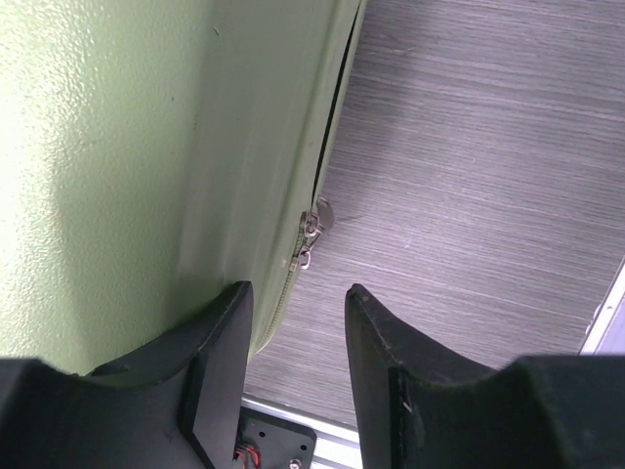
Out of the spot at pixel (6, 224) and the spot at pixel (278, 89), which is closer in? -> Should be the spot at pixel (6, 224).
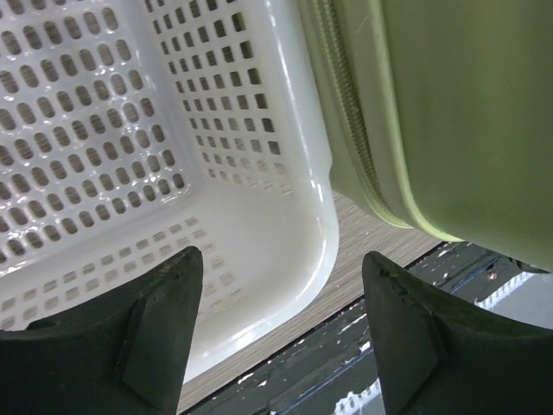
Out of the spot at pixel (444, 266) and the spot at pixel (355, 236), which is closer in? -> Should be the spot at pixel (355, 236).
